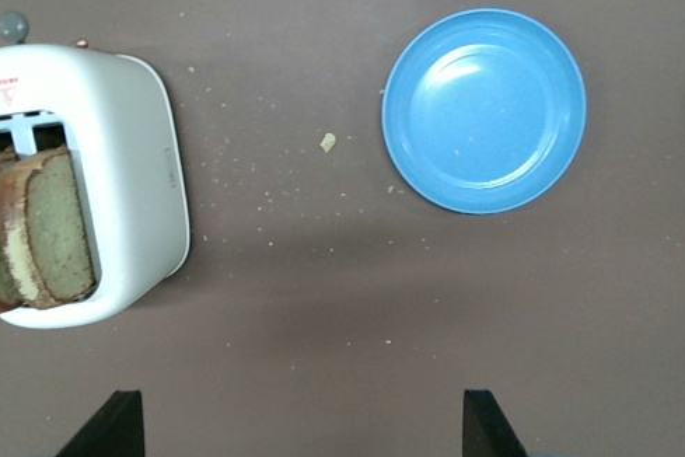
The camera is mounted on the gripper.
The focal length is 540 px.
[INFO] L/R of the toaster w.r.t. gripper: Left
[INFO] L/R of the blue plate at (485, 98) w.r.t. gripper: Right
[INFO] L/R of the slice at (37, 198) w.r.t. gripper: Left
[INFO] end effector advance needed to reach the toaster: 24.6 cm
[INFO] the blue plate ahead of fingertips along the approach axis: 39.0 cm
[INFO] Up/down (gripper camera) from the tool axis to the toaster: Up
